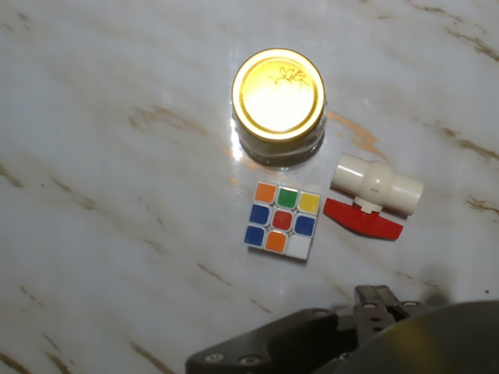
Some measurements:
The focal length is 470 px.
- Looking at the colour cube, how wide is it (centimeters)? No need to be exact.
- 5 centimetres
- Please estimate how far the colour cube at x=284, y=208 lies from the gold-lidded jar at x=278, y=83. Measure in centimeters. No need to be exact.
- 10 centimetres
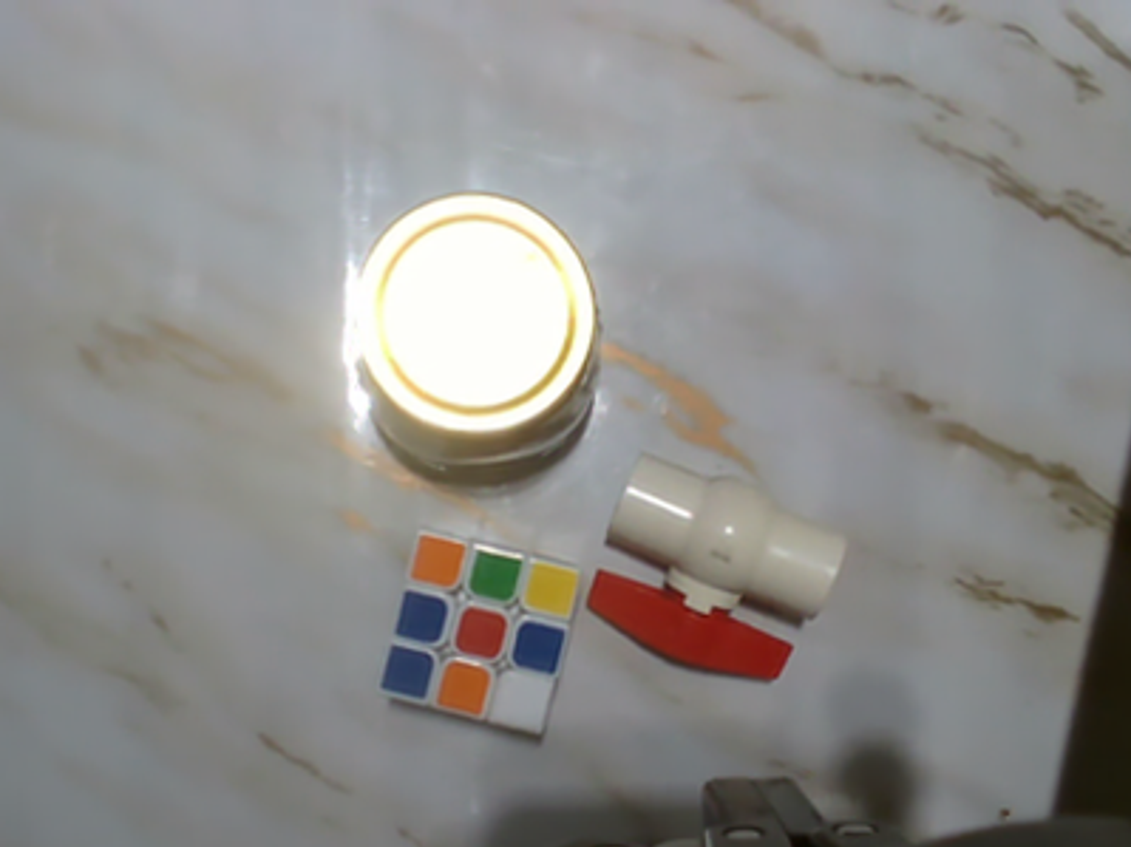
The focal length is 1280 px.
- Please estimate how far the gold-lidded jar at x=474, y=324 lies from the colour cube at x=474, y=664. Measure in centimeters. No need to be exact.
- 11 centimetres
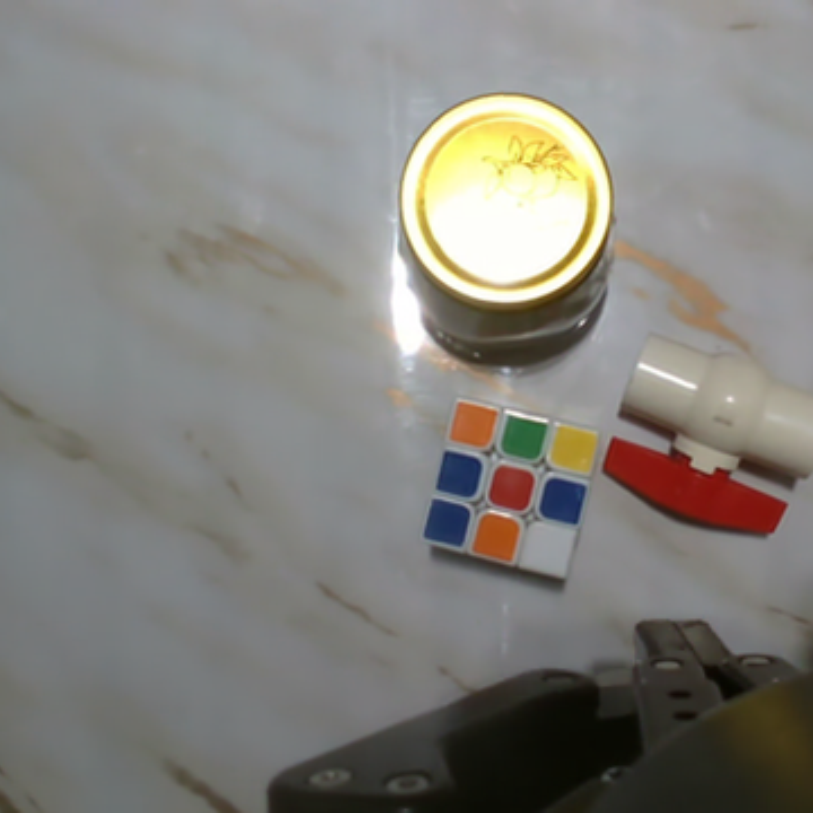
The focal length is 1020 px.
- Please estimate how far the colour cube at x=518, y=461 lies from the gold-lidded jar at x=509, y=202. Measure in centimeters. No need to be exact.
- 9 centimetres
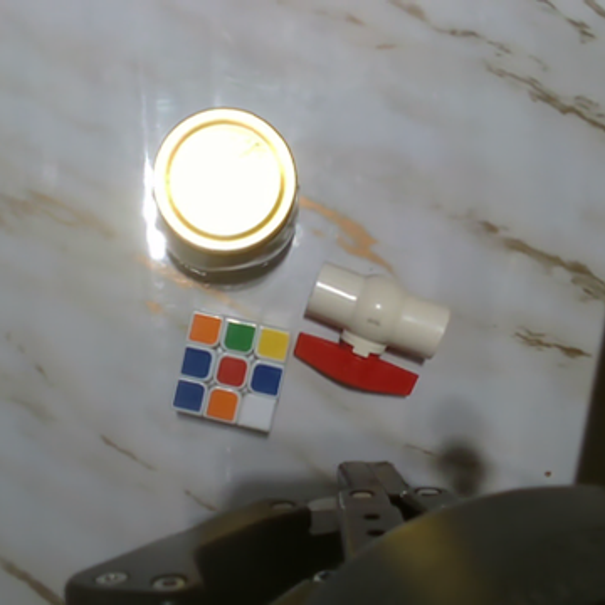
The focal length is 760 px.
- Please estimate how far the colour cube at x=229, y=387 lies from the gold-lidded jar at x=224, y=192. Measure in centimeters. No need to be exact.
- 10 centimetres
